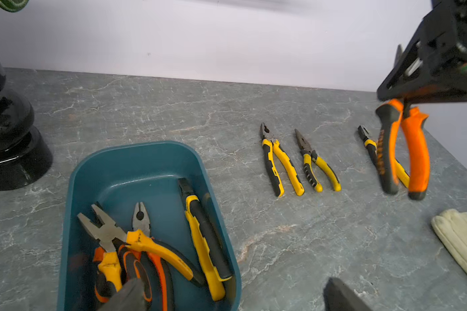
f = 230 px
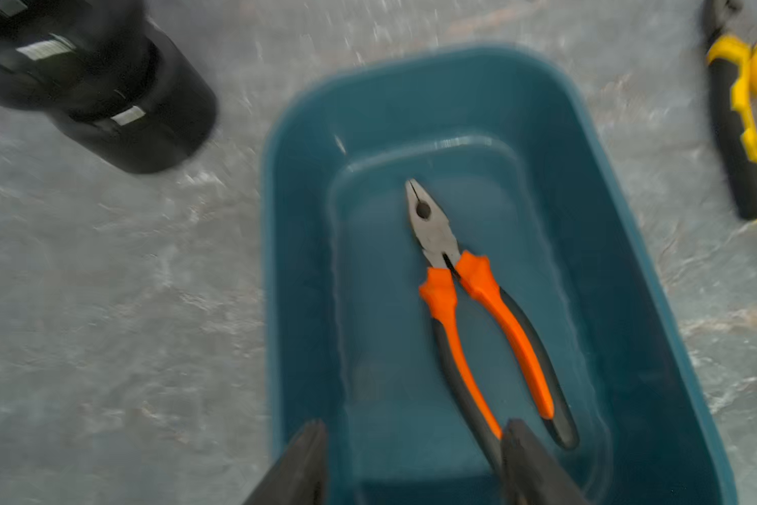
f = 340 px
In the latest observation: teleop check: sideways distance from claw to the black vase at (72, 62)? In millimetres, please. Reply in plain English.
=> Centering the tool tip on the black vase at (72, 62) calls for a sideways translation of 176 mm left.
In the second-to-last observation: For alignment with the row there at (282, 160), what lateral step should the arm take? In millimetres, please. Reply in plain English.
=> The left/right gap between the gripper fingers and the row there at (282, 160) measures 103 mm right.
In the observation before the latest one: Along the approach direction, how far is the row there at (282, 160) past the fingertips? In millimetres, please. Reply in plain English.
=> The fingertips would come level with the row there at (282, 160) after a forward move of 329 mm.
